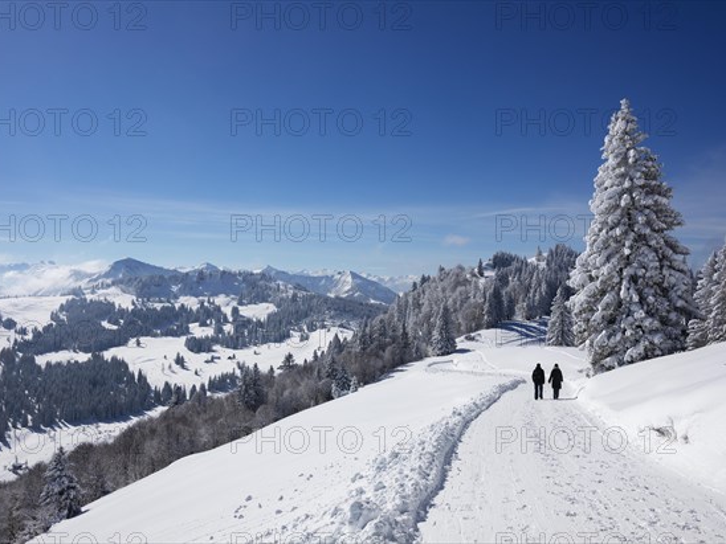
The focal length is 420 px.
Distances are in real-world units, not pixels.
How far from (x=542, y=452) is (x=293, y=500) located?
258 inches

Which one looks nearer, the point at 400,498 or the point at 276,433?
the point at 400,498

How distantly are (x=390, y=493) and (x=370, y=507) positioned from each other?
87 cm

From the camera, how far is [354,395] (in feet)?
119

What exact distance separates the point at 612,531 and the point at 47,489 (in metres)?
51.3

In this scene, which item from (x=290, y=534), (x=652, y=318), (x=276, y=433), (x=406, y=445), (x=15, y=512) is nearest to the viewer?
(x=290, y=534)

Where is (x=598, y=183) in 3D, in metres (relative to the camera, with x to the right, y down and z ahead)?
(12.34, -4.66, 22.31)

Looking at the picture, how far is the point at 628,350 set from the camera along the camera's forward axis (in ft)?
65.5

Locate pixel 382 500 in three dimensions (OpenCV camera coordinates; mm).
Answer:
(361, 4391, 8095)

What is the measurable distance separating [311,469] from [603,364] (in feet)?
51.3

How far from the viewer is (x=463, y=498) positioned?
27.0ft

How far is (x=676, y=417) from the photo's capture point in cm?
1084

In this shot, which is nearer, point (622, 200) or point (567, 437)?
point (567, 437)

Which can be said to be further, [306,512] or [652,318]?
[652,318]

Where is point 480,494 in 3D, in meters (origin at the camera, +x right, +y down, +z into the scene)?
(2.31, 4.40, 8.37)

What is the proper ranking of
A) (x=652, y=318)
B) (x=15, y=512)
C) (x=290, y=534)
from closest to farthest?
(x=290, y=534), (x=652, y=318), (x=15, y=512)

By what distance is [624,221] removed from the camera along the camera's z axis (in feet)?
68.9

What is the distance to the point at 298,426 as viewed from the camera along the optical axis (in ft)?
80.6

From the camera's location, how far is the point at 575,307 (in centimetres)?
2236

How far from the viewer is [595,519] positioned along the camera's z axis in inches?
280

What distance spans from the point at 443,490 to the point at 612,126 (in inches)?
830

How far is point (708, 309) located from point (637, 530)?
42.1m

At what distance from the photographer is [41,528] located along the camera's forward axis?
120 feet
